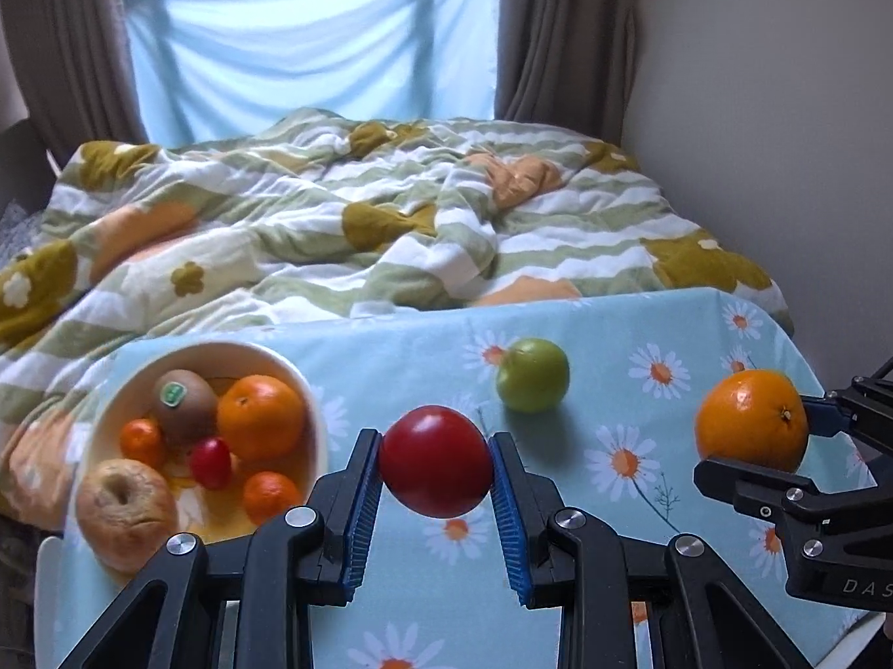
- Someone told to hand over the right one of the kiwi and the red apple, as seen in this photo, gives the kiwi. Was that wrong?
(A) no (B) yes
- (B) yes
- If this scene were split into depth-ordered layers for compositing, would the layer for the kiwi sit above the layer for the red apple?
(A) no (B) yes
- (A) no
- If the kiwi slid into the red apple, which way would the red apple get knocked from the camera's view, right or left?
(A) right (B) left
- (A) right
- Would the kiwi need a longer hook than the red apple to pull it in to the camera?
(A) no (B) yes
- (B) yes
